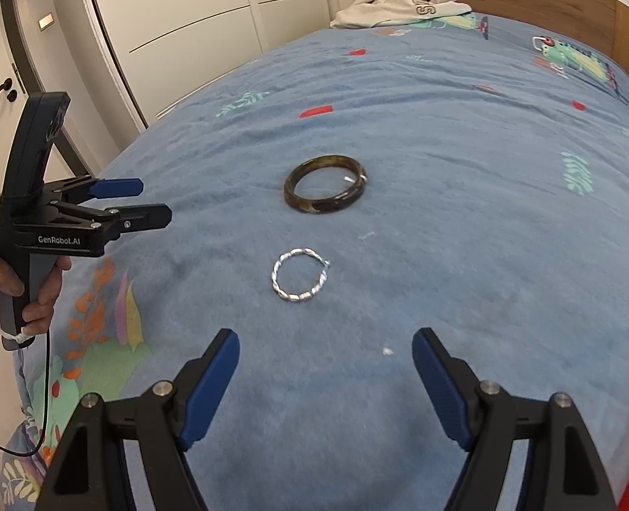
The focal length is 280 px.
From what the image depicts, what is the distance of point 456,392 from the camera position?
6.8cm

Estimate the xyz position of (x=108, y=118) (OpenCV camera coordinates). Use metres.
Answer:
(-0.993, -0.656, 0.939)

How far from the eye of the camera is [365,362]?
15.2cm

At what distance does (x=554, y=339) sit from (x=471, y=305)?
0.225 feet

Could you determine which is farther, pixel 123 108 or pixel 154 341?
pixel 123 108

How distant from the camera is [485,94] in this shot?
13.00 inches

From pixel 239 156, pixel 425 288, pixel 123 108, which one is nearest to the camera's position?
pixel 425 288

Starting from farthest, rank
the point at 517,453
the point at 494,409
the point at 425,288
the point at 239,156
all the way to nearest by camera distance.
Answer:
1. the point at 239,156
2. the point at 425,288
3. the point at 517,453
4. the point at 494,409

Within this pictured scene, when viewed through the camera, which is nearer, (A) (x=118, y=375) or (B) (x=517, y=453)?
(B) (x=517, y=453)

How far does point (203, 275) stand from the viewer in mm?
219

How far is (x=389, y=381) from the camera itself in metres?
0.142

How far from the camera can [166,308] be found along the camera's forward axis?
20.8 cm

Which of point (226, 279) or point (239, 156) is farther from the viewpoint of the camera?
point (239, 156)

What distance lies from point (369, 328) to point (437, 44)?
0.821m

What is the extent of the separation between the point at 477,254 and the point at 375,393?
0.392 ft

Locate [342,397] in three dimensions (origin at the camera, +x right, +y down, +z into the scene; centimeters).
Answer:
(1.6, 8.1, 14.3)

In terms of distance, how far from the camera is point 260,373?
0.163 metres

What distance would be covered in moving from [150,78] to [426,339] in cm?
117.2

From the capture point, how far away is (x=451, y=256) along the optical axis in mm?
179

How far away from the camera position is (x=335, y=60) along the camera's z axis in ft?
1.681

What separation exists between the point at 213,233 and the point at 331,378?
0.539 feet

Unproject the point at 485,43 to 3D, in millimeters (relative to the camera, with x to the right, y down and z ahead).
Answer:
(553, -707, 583)

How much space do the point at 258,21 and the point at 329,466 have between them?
5.107 feet
